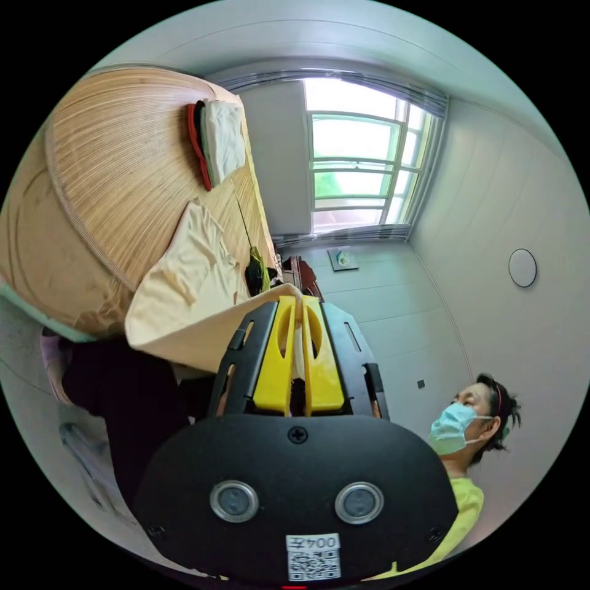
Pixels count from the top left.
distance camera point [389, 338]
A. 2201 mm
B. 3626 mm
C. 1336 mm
A

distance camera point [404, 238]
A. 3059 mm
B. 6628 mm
A

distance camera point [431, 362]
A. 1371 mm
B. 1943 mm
B

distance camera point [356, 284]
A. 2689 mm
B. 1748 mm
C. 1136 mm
A

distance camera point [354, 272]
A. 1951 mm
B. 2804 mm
B

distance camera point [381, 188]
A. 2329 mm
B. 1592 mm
A

